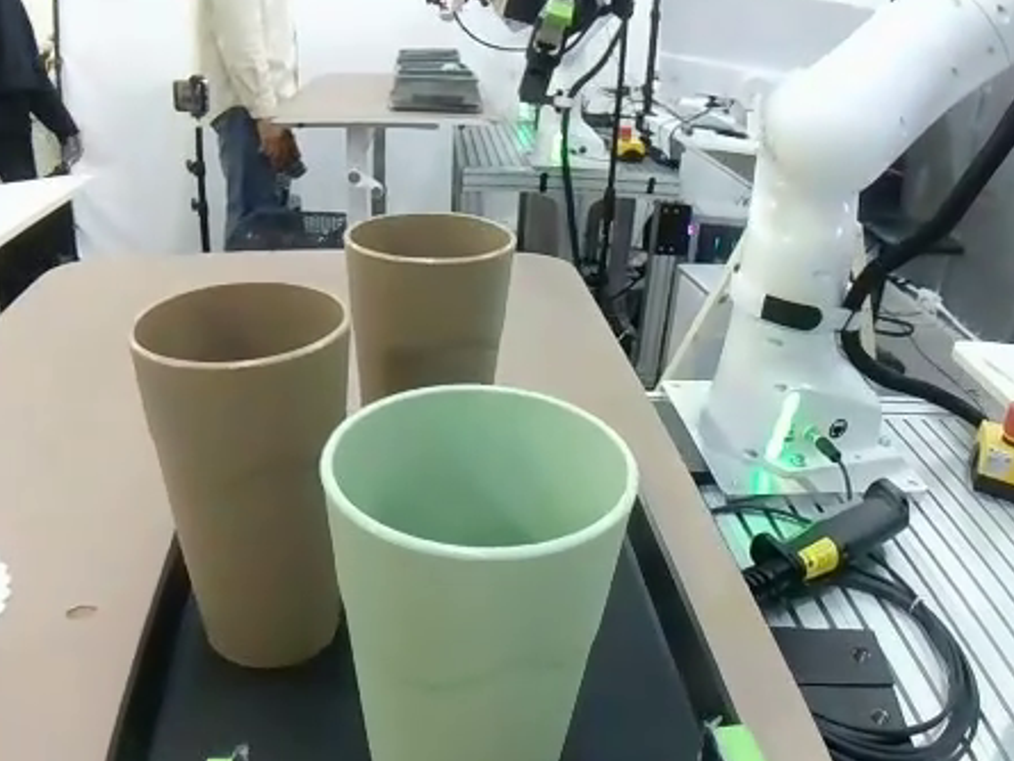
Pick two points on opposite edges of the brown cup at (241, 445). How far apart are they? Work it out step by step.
Real size ≈ 16.7 cm
Edge pixels: (241, 285), (241, 664)
Size in pixels = 664 − 285 = 379 px
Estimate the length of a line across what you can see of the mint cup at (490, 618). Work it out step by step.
Real size ≈ 7.4 cm
Edge pixels: (351, 641), (607, 600)
Size in pixels = √((607 − 351)² + (641 − 600)²) = 259 px
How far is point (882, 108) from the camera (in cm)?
58.9
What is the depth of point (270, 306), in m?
0.338
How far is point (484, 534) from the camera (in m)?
0.283
